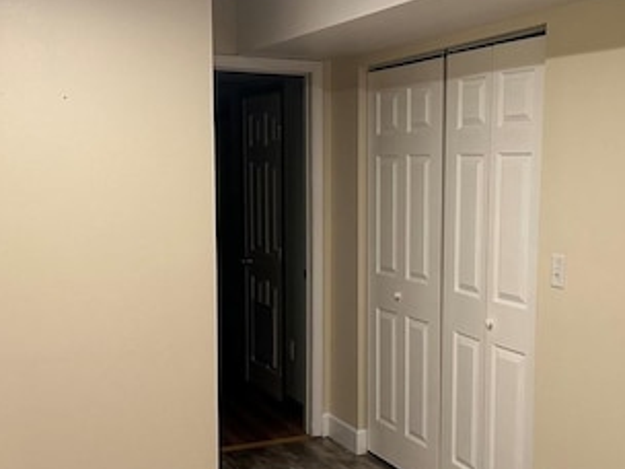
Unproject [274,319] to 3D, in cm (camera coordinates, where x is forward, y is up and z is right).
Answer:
(553, -55, -24)

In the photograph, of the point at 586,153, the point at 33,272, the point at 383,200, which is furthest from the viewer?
the point at 383,200

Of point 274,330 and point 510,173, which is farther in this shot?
point 274,330

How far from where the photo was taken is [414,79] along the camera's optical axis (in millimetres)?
4037

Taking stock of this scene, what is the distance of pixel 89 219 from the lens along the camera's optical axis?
11.7ft

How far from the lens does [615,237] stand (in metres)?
2.76

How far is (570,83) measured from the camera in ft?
9.73

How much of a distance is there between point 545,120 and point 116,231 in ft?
5.85

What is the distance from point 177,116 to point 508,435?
1.92 m

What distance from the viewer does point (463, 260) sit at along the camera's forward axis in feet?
12.2

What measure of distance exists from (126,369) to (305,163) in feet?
5.59

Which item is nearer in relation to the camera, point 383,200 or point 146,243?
point 146,243

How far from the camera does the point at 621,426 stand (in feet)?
9.05

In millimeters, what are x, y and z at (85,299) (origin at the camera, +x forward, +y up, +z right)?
(3577, -269, -927)

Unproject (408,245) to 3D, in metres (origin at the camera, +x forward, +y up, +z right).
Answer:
(4.15, -0.06, 0.47)

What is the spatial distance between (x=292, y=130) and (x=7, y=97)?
1.95 m

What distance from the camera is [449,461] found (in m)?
3.87

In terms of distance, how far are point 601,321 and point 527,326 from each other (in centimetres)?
47

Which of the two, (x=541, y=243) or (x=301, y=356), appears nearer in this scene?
(x=541, y=243)

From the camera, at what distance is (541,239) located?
123 inches

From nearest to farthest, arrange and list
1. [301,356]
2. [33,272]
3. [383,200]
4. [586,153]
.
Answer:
[586,153] → [33,272] → [383,200] → [301,356]

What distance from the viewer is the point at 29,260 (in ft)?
11.4

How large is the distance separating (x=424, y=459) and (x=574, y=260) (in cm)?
155
